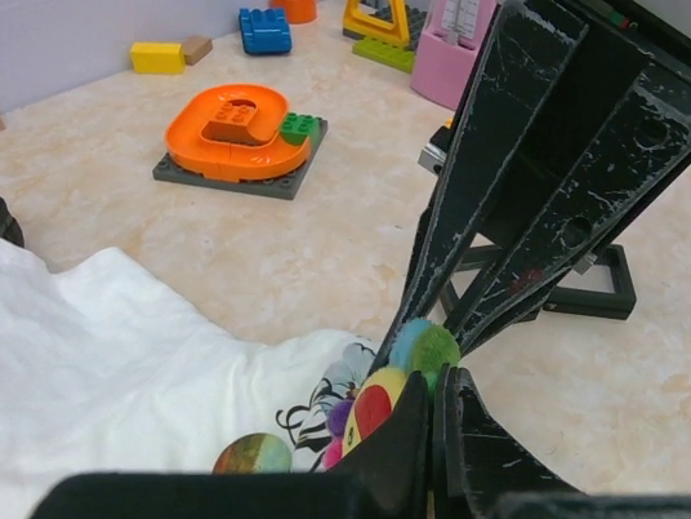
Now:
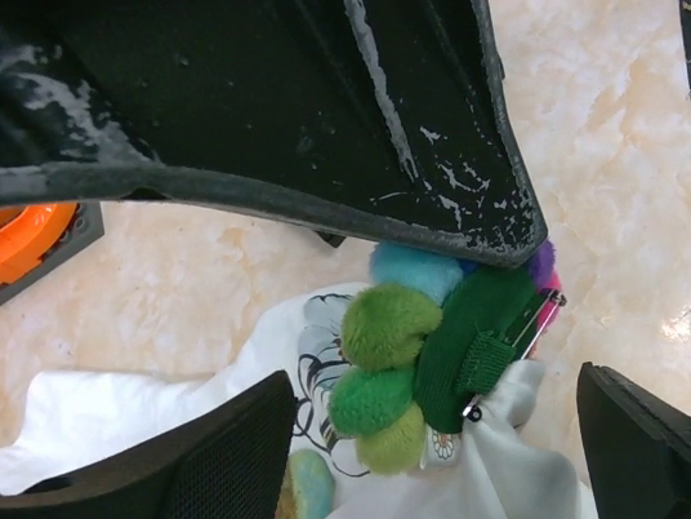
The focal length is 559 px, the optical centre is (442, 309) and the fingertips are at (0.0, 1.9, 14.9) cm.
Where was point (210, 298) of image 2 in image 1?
[344, 295]
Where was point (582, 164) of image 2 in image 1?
[645, 405]
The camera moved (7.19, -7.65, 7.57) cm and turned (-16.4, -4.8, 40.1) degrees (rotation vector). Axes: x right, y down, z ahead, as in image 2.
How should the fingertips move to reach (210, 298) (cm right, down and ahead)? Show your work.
Same point in image 1: (344, 295)
Lens distortion: small
With the camera's turn undone = (344, 295) rotated by (16.4, 4.8, -40.1) degrees = (346, 197)
Parallax in x = 346 - 210 = 136 px
Pixels from centre = 346 - 442 = -96 px
Depth = (focal length * move right - pixels from centre * move ahead) / parallax = (559 * 7.19 - (-96) * 7.57) / 136 = (4019.21 - (-726.72)) / 136 = 4745.93 / 136 = 34.9 cm
Right of the camera = (x - centre x) * depth / focal length = (210 - 442) * 34.9 / 559 = -14.5 cm
Down from the camera = (y - centre y) * depth / focal length = (298 - 309) * 34.9 / 559 = -0.7 cm
Offset = (right, down, depth) - fingertips = (-14.5, -0.7, 34.9) - (0.0, 1.9, 14.9) = (-14.5, -2.6, 20.0) cm
Between the fingers? no
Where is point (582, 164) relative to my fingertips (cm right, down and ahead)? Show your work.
Same point in image 1: (645, 405)
Lens distortion: small
With the camera's turn undone = (645, 405) rotated by (16.4, 4.8, -40.1) degrees = (662, 77)
Parallax in y = 77 - 164 = -87 px
Pixels from centre = 77 - 309 = -232 px
Depth = (focal length * move down - pixels from centre * move ahead) / parallax = (559 * (-7.65) - (-232) * 7.57) / (-87) = (-4276.35 - (-1756.24)) / (-87) = -2520.11 / (-87) = 29.0 cm
Right of the camera = (x - centre x) * depth / focal length = (582 - 442) * 29.0 / 559 = 7.3 cm
Down from the camera = (y - centre y) * depth / focal length = (164 - 309) * 29.0 / 559 = -7.5 cm
Offset = (right, down, depth) - fingertips = (7.3, -7.5, 29.0) - (0.0, 1.9, 14.9) = (7.3, -9.4, 14.1) cm
Between the fingers? no
